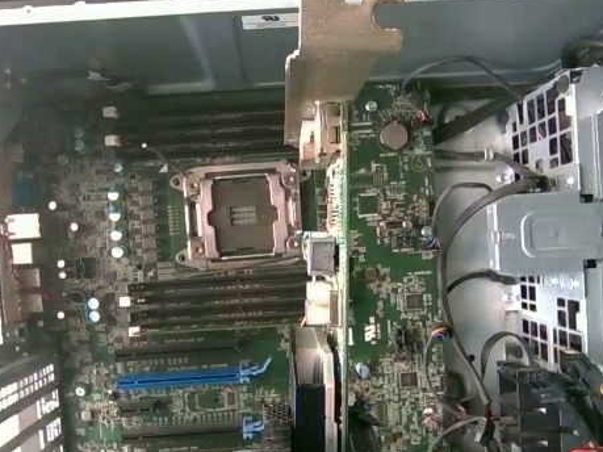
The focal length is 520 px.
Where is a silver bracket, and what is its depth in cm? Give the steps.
Position in the image: (541, 234)
Edges: (558, 192), (563, 272)
Apparent size = sqrt((563 - 558)^2 + (272 - 192)^2) = 80 px
Real size ≈ 4.8 cm
Distance from the camera = focal length * real size / apparent size = 520 * 4.8 / 80 = 31.2 cm
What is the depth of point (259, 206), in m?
0.379
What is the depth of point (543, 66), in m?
0.367
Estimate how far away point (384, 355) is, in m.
0.387
